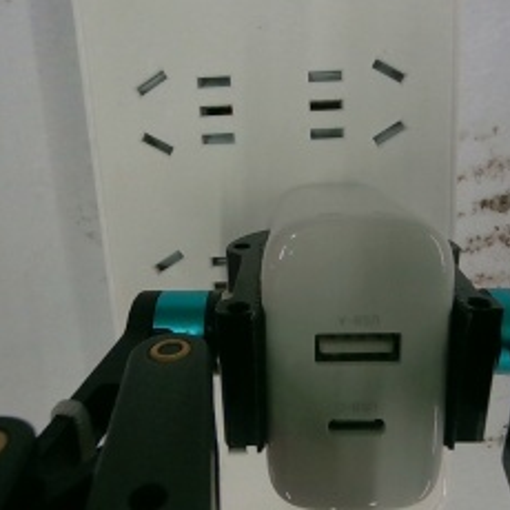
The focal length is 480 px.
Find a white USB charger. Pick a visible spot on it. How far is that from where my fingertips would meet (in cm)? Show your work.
Where the fingertips would meet: pixel (325, 271), depth ≈ 11.2 cm
White USB charger: pixel (358, 311), depth ≈ 7.7 cm
Forward = object depth - fingertip depth = 7.7 - 11.2 = -3.5 cm
Right of the fingertips ≈ 0.2 cm
Down from the fingertips ≈ 0.4 cm
Straight-line distance = sqrt(forward^2 + right^2 + down^2) = sqrt((-3.5)^2 + 0.2^2 + 0.4^2) = 3.5 cm
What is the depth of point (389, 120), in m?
0.111
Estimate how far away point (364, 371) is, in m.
0.080
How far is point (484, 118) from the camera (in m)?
0.137
